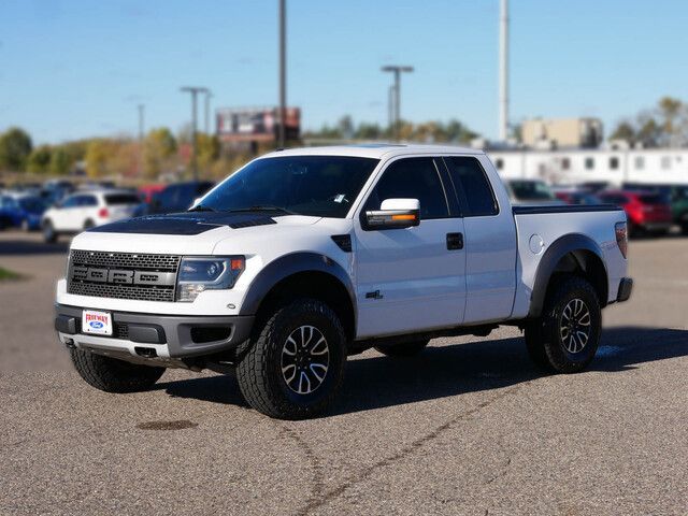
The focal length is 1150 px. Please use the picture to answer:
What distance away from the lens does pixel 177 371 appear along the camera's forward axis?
32.9 ft

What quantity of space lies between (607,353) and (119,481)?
6.22m

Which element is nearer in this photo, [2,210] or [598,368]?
[598,368]

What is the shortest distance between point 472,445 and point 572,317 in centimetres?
308

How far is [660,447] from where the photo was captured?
6.95 meters

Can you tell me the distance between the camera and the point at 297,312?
764 cm

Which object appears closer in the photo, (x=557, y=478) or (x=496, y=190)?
(x=557, y=478)

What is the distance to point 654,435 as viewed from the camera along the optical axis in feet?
23.9

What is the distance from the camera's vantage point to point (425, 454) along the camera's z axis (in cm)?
674

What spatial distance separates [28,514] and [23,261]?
23434 mm

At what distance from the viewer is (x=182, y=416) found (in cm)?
791

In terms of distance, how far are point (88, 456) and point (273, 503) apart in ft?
5.05

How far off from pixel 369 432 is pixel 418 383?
1979 mm

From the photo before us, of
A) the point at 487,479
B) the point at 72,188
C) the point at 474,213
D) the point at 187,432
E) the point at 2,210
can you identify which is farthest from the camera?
the point at 72,188

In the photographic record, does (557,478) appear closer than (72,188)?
Yes

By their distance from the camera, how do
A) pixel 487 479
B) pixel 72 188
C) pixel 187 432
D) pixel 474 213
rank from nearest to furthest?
pixel 487 479
pixel 187 432
pixel 474 213
pixel 72 188

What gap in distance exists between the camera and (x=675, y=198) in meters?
41.5

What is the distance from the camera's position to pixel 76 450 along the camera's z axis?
6.87 meters

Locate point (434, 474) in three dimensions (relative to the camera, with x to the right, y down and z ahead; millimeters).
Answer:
(497, 1186, 6270)

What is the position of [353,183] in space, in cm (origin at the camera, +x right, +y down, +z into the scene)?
(7, -55, 847)

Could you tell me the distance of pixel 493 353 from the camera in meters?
11.0

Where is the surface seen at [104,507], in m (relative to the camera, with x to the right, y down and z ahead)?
(-1.18, 1.23, 5.66)

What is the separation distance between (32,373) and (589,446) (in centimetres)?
522
